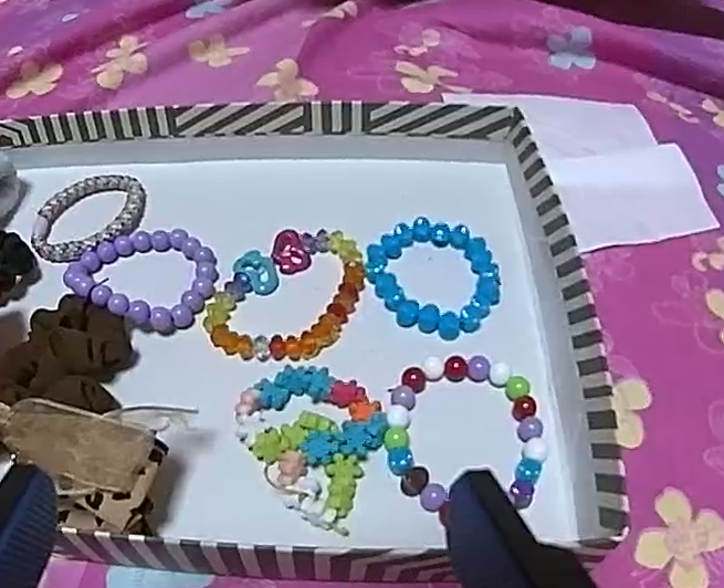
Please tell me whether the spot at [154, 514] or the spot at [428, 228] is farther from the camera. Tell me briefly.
My answer is the spot at [428, 228].
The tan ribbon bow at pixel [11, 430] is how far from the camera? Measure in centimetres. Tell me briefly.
20.9 cm from the camera.
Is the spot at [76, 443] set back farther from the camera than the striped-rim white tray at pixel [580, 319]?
no
